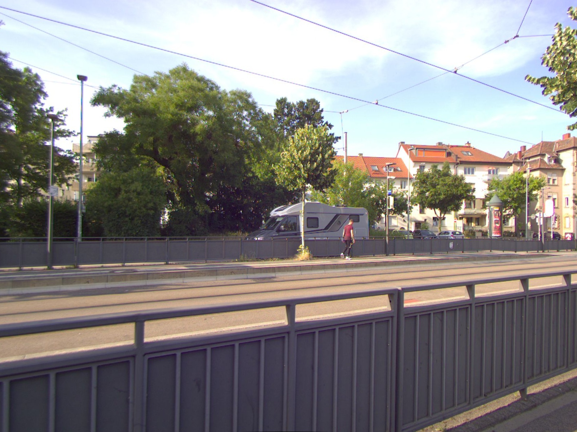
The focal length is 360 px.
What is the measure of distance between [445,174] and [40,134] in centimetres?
4861

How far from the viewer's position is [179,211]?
24.3m

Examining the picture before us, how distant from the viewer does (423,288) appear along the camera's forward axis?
30.5 ft

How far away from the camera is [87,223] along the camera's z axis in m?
21.0

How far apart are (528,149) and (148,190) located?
72748 millimetres

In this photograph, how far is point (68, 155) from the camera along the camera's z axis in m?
35.1

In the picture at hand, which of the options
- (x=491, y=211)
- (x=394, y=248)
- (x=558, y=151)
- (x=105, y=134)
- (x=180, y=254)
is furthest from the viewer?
(x=558, y=151)

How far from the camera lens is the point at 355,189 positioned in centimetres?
3226

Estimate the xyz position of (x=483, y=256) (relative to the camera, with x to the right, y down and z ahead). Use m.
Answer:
(9.80, 1.97, 17.81)

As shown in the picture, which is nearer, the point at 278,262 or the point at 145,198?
the point at 278,262

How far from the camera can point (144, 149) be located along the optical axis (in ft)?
74.0

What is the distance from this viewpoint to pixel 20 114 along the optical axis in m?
27.6

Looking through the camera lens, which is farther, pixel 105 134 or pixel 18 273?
pixel 105 134

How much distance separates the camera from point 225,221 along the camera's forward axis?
1101 inches

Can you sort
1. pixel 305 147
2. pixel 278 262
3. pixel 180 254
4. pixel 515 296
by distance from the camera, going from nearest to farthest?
1. pixel 515 296
2. pixel 278 262
3. pixel 180 254
4. pixel 305 147

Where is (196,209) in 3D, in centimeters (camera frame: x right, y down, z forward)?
(-707, -48, 2724)

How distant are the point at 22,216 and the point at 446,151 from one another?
63.7m

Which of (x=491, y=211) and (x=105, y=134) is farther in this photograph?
(x=491, y=211)

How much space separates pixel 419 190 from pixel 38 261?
49785 millimetres

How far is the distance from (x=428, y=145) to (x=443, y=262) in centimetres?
5282

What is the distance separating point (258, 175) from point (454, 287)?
1038 inches

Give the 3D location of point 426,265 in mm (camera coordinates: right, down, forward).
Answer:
(5716, 1988, 14742)

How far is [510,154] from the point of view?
70.1m
